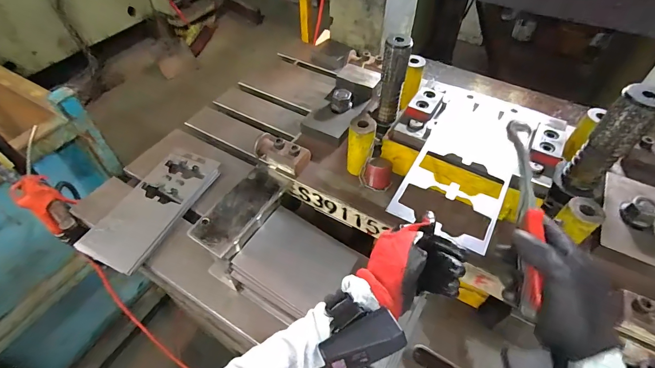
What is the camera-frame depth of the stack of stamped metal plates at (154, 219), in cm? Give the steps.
Edge pixels: (100, 262), (205, 157)
True size across the line of sight ≈ 29.0 cm
Apparent size = √((205 − 100)² + (262 − 157)²) = 148 px
Focal length ≈ 340 px
Depth = focal length × true size / apparent size = 340 × 29.0 / 148 = 66.6 cm
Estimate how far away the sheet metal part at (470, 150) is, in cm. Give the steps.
Edge pixels: (490, 101), (457, 243)
True size across the line of sight ≈ 20.4 cm
Apparent size = √((490 − 457)² + (243 − 101)²) = 146 px
Depth = focal length × true size / apparent size = 340 × 20.4 / 146 = 47.5 cm
